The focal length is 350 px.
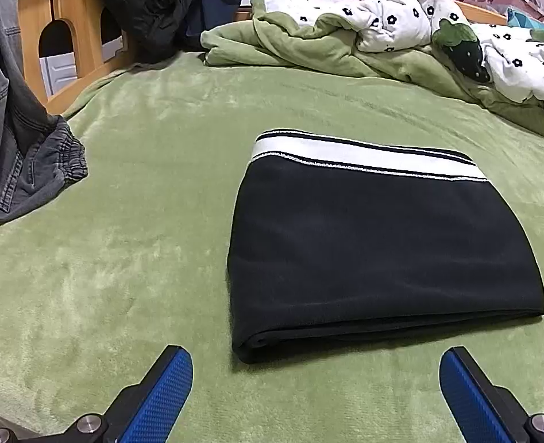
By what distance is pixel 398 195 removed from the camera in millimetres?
383

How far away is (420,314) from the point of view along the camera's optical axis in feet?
0.87

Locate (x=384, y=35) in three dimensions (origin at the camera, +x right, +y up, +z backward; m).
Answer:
(0.267, 0.478, -0.779)

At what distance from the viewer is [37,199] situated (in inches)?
16.88

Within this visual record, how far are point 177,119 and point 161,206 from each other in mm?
264

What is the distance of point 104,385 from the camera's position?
0.812ft

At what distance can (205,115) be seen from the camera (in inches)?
25.12

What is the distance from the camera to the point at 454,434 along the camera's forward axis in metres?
0.22

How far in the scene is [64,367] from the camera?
0.26m

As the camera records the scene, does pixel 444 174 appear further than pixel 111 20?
No

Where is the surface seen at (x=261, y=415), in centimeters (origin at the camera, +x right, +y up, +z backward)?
(-1.2, -14.5, -23.8)

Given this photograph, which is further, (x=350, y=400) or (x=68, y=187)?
(x=68, y=187)

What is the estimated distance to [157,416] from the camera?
8.5 centimetres

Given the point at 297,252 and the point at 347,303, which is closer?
the point at 347,303

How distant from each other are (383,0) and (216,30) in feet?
1.51

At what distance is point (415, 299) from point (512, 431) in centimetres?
22.1

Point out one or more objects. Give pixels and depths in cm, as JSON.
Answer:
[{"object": "bed", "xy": [92, 259], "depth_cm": 35.7}, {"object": "pants", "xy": [379, 259], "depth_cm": 31.2}, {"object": "white-striped waistband", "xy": [368, 155], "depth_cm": 42.2}]

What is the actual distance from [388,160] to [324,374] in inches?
10.80
